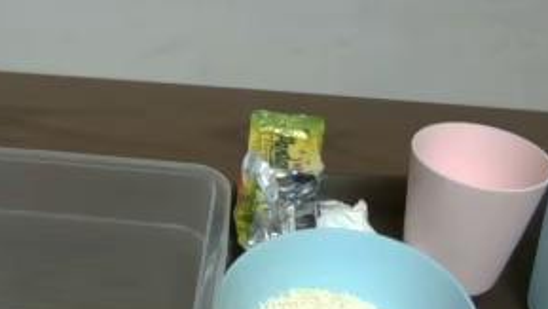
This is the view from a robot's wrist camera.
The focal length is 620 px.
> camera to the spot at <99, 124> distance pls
Estimated at 53.9 centimeters.
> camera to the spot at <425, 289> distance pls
Estimated at 30.6 centimeters.
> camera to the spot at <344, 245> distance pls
Estimated at 33.0 centimeters.
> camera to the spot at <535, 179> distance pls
Estimated at 34.3 centimeters.
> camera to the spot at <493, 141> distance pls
Estimated at 37.1 centimeters.
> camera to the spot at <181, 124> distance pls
Estimated at 55.1 centimeters.
